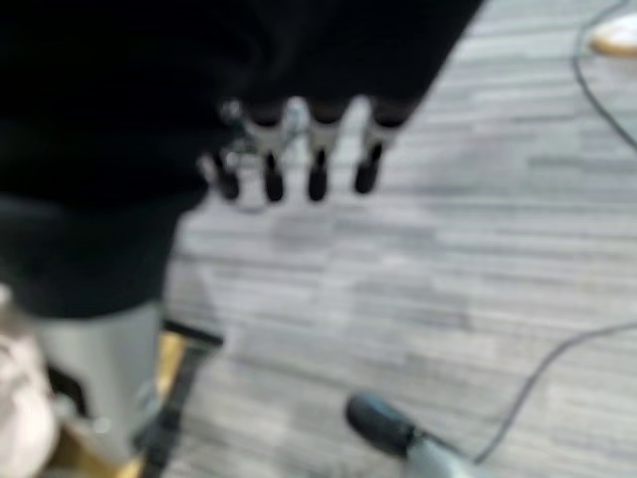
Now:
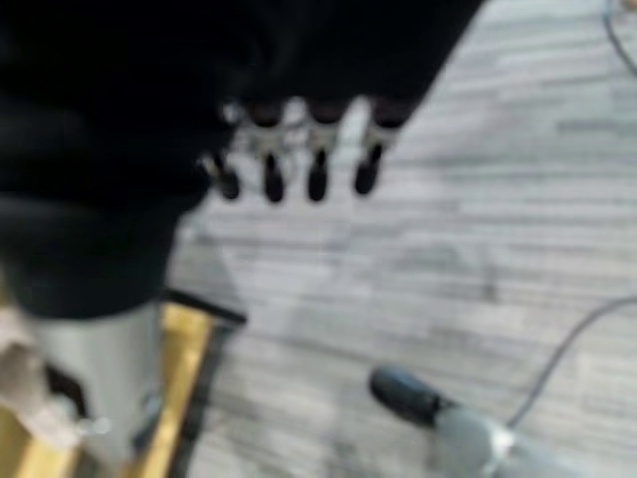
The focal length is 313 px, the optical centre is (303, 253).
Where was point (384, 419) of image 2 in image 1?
[359, 449]
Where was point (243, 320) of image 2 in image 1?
[219, 341]
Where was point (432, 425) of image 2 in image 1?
[405, 456]
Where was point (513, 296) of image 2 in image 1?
[486, 325]
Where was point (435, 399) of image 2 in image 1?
[409, 430]
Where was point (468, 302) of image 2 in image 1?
[443, 329]
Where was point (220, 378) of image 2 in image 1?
[192, 403]
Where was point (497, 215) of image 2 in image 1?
[471, 244]
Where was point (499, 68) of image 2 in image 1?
[475, 103]
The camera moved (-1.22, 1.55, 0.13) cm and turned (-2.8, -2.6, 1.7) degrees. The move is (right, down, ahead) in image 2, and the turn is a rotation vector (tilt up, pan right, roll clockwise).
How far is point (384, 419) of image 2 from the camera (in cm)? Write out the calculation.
In image 1: (359, 449)
Lens distortion: small
With the camera's turn undone = (359, 449) rotated by (2.8, 2.6, -1.7) degrees = (377, 428)
Disparity in y = 428 − 419 = 9 px, too small to triangulate
Depth ≈ 54.4 cm
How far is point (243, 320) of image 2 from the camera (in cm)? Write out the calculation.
In image 1: (219, 341)
Lens distortion: small
With the camera's turn undone = (219, 341) rotated by (2.8, 2.6, -1.7) degrees = (237, 326)
Disparity in x = 237 − 243 = -6 px, too small to triangulate
Depth ≈ 68.5 cm
